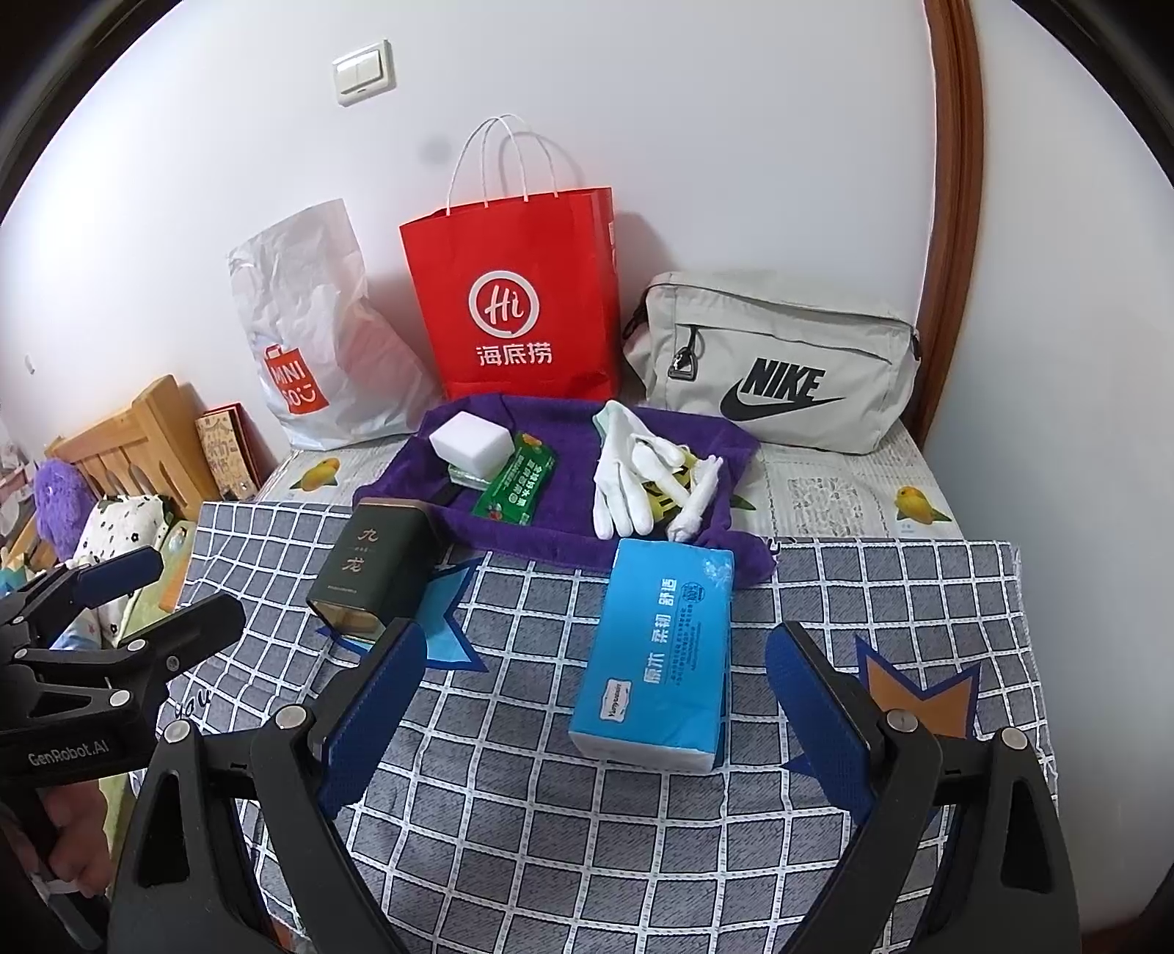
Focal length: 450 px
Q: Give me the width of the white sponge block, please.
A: I'd say 55 millimetres.
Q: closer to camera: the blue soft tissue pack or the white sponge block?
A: The blue soft tissue pack is nearer.
